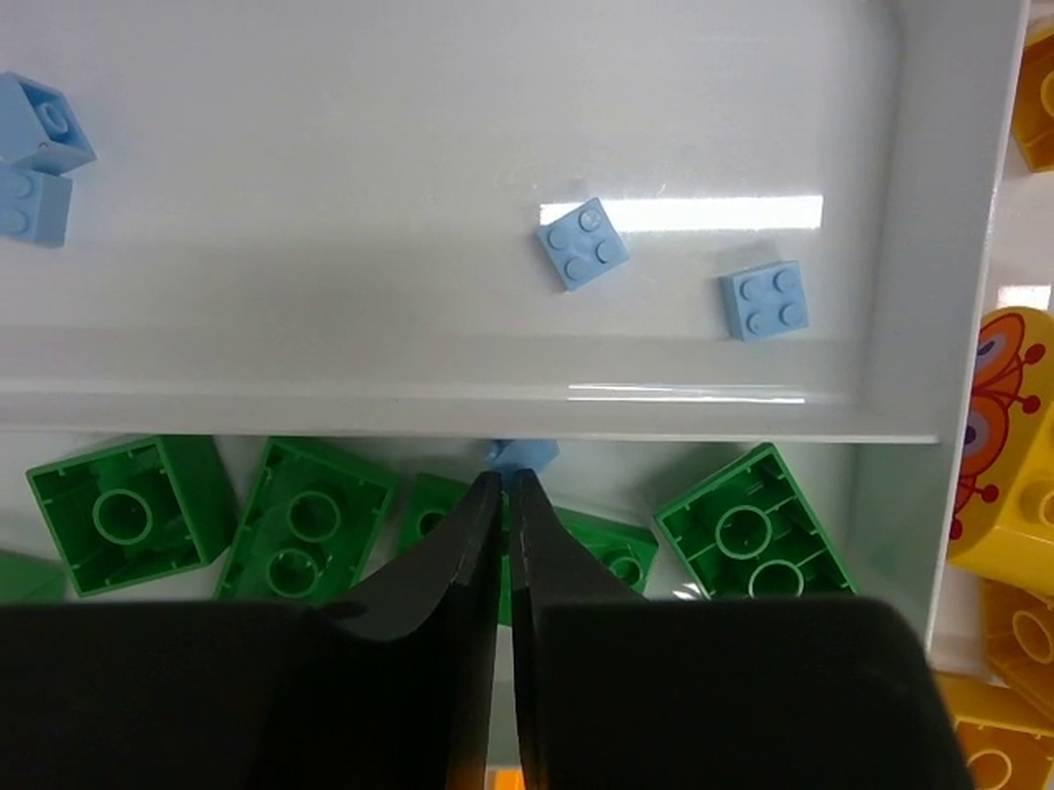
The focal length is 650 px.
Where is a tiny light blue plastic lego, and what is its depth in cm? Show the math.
Pixel: (524, 451)
Endpoints: (488, 464), (549, 464)
Apparent size = 549 - 488 = 61 px
Real size ≈ 1.5 cm
Distance from the camera = focal length × real size / apparent size = 650 × 1.5 / 61 = 16.0 cm
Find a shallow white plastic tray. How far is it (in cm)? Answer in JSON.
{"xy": [923, 249], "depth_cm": 14.5}
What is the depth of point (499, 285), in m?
0.160
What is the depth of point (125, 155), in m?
0.150
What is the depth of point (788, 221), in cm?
15.9
